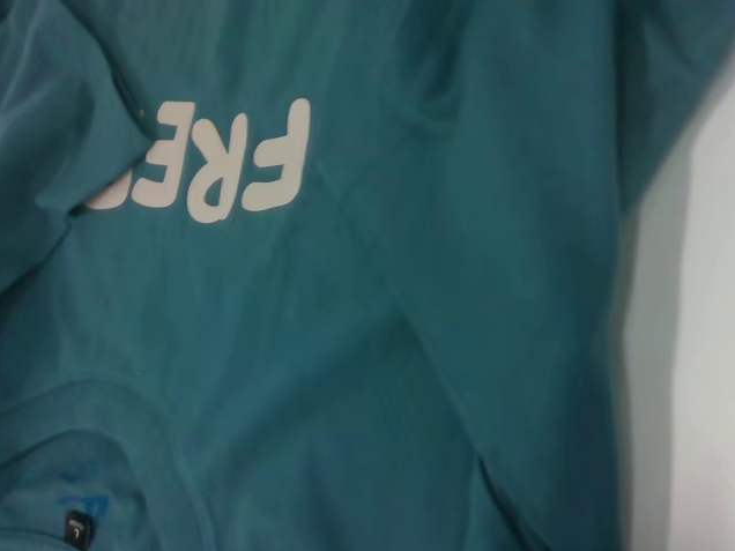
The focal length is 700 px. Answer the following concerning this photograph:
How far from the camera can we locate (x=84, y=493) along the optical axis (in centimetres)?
32.6

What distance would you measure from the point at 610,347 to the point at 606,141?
0.062m

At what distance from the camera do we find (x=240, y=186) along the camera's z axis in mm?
310

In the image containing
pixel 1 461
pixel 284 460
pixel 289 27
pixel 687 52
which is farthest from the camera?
pixel 1 461

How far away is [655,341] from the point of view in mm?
206

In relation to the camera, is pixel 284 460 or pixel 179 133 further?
pixel 179 133

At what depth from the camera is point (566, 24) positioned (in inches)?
9.15

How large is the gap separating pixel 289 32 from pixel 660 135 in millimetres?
173

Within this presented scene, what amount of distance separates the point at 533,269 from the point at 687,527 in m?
0.083

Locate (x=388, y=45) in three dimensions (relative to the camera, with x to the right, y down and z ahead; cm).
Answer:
(0.8, -9.0, 27.6)

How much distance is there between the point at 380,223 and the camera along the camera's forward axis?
26.0 centimetres

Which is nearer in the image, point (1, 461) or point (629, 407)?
point (629, 407)

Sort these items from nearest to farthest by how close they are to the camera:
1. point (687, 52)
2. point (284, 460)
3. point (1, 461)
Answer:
point (687, 52) → point (284, 460) → point (1, 461)

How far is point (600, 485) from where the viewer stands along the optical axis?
0.198 metres

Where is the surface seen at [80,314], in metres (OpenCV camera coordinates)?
(-0.144, 0.020, 0.356)

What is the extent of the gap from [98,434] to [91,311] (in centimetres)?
6.2

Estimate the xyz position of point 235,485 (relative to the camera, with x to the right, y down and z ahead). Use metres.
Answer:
(-0.052, 0.082, 0.275)

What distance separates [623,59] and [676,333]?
0.085 m

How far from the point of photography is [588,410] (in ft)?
0.666

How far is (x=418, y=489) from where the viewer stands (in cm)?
23.0

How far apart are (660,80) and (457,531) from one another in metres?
0.150

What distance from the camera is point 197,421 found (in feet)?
0.964

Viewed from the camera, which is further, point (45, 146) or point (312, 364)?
point (45, 146)
